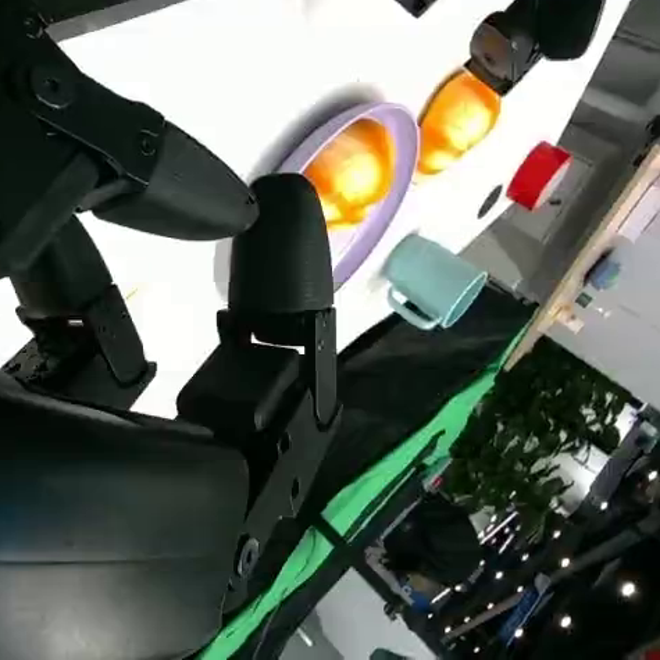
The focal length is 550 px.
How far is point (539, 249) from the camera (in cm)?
209.6
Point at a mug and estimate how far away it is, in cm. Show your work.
Position in the image: (424, 271)
Edges: (387, 261), (466, 309)
Size in the image = sqrt((466 - 387)^2 + (309 - 261)^2) = 92 px
True size: about 10.9 cm
Distance = focal length * true size / size in the image = 550 * 10.9 / 92 = 65.2 cm
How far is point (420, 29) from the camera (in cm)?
38.2
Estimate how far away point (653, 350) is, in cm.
237.0
